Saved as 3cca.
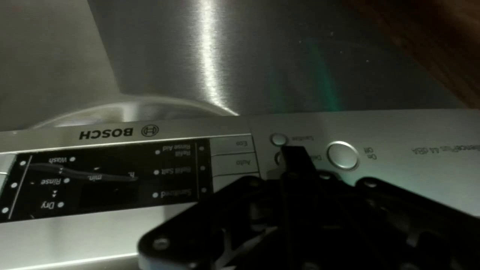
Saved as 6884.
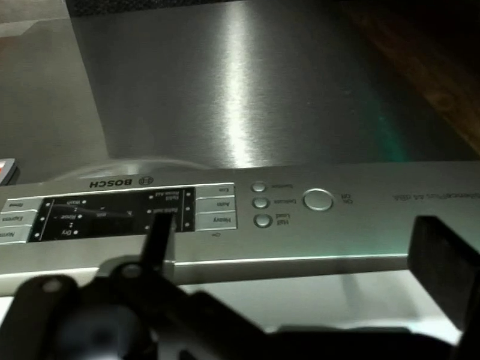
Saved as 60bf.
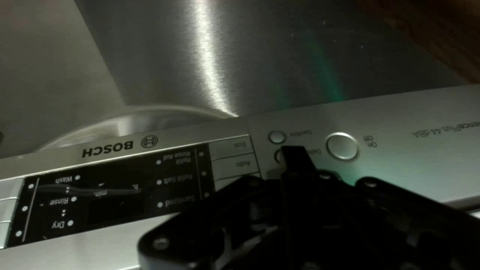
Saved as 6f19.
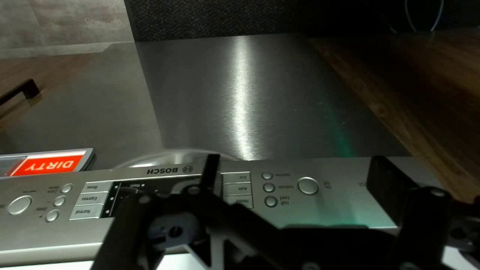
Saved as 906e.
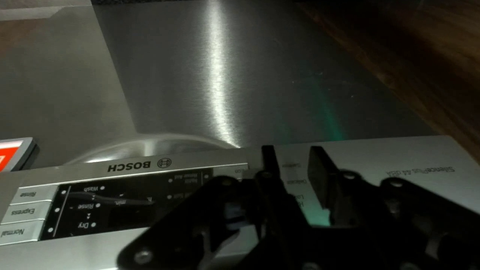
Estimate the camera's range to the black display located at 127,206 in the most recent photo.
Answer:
Approx. 20.2 cm
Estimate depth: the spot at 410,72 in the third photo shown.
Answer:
Approx. 25.8 cm
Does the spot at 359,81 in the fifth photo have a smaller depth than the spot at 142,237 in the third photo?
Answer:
No
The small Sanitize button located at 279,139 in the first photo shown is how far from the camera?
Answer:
Approx. 19.1 cm
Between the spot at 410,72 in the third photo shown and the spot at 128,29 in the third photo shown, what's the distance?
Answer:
Approx. 33.4 cm
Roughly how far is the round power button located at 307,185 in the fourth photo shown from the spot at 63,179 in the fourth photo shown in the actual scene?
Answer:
Approx. 27.1 cm
